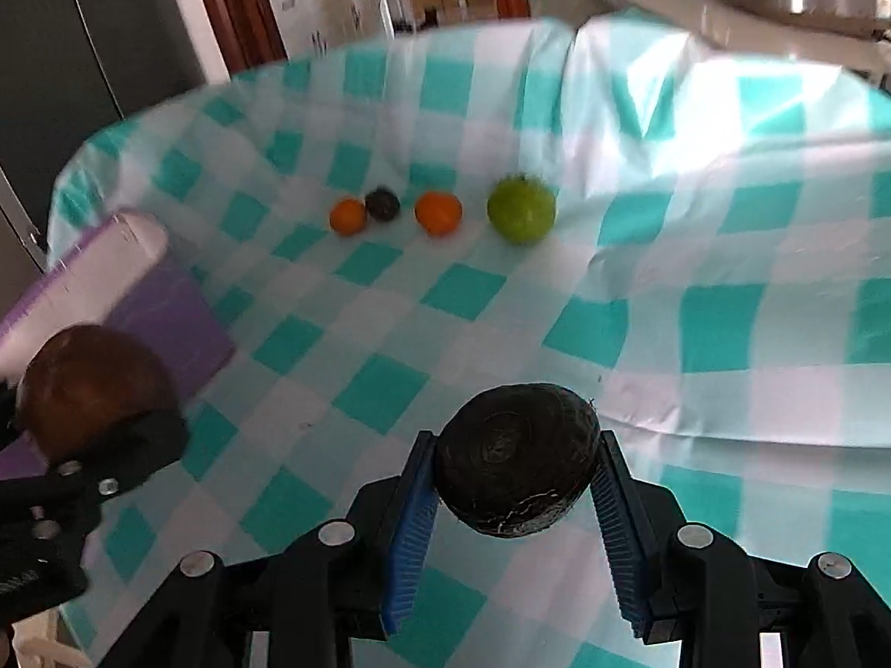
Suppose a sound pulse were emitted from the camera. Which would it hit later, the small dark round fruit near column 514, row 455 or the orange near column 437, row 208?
the orange
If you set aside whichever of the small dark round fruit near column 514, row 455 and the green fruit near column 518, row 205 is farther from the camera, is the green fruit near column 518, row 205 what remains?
no
